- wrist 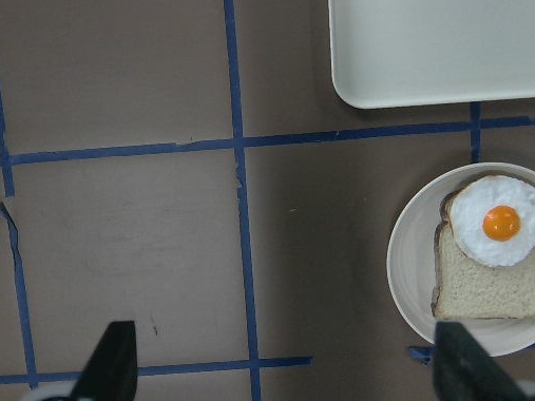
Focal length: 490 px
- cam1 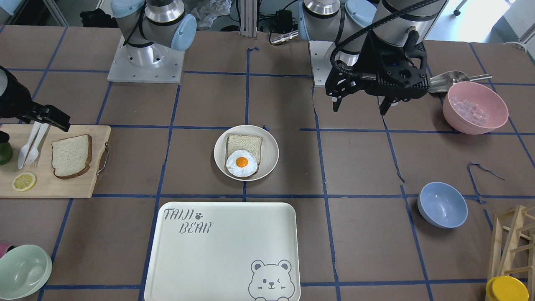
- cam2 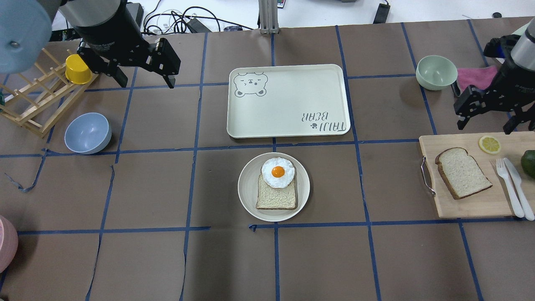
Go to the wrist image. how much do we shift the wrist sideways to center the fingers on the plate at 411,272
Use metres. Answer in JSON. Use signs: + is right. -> {"right_m": 0.162}
